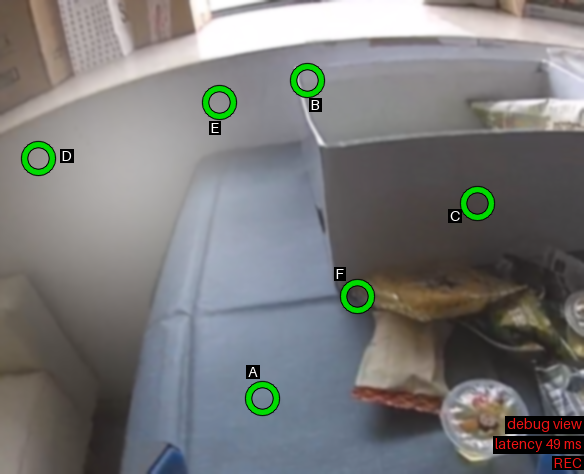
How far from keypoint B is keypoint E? ~15.6cm
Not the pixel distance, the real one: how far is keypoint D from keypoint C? ~59.0cm
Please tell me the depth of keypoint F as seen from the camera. ~31.0cm
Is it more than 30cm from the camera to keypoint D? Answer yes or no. Yes
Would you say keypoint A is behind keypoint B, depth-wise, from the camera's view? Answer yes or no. No
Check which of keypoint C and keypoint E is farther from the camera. Keypoint E
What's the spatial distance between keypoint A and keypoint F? ~10.3cm
